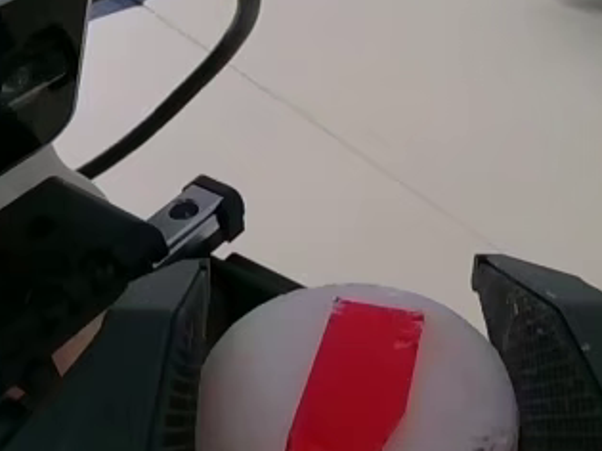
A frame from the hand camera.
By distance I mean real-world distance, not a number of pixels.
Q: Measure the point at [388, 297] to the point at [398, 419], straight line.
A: 1.7 cm.
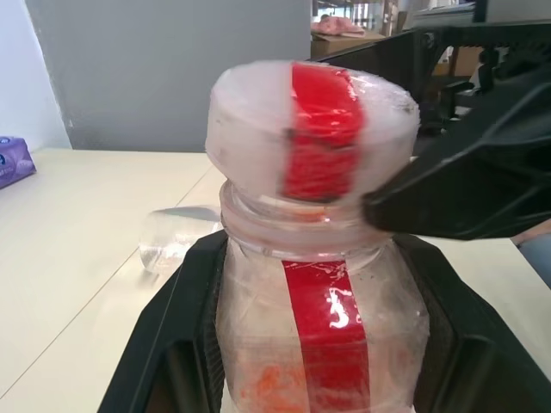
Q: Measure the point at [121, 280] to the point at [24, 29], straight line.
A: 64.4 cm.
